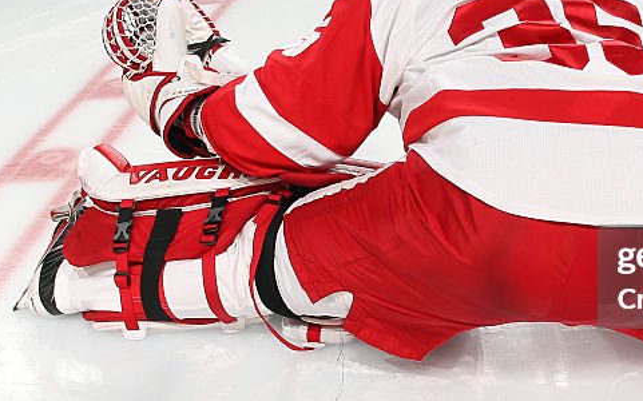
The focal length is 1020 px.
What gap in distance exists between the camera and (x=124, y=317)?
76.4 inches

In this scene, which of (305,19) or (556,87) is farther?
(305,19)

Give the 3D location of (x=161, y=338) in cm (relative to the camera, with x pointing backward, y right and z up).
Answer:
(-196, -29, -25)

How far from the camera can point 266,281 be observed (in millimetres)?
1831

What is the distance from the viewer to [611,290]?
158cm

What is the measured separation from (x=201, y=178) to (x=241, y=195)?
9 centimetres

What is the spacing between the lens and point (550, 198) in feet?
4.94

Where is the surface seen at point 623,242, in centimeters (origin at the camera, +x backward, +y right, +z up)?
(-153, 46, -7)

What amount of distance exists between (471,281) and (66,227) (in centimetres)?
96

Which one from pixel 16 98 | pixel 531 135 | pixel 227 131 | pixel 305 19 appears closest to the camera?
pixel 531 135

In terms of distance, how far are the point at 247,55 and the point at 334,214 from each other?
220 centimetres

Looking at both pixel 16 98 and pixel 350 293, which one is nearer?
pixel 350 293

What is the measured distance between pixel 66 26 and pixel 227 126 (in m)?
2.84

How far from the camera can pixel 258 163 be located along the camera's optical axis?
71.0 inches

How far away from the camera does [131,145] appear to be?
300 cm

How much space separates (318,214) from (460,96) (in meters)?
0.35

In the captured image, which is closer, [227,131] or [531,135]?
[531,135]

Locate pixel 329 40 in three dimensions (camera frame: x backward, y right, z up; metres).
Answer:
(-1.71, 0.01, 0.27)

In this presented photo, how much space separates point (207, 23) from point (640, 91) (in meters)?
0.97

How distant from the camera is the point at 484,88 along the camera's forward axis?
1561 millimetres

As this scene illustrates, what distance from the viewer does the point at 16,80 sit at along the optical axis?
12.0ft

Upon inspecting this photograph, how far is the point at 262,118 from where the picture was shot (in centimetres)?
176

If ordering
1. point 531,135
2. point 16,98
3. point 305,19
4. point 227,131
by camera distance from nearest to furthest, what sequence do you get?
point 531,135 < point 227,131 < point 16,98 < point 305,19
